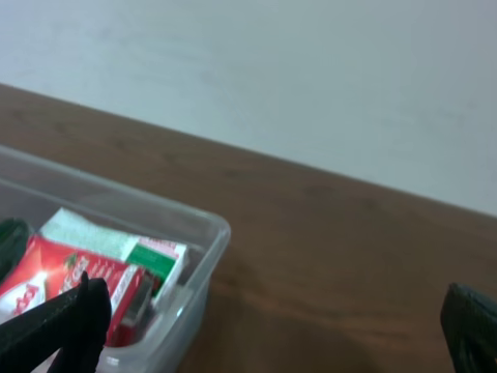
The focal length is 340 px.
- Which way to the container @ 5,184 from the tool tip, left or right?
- left
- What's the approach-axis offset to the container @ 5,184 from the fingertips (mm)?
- 194 mm
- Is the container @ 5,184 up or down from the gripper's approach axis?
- down
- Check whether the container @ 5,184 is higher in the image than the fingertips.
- yes
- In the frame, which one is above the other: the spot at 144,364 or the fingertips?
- the fingertips
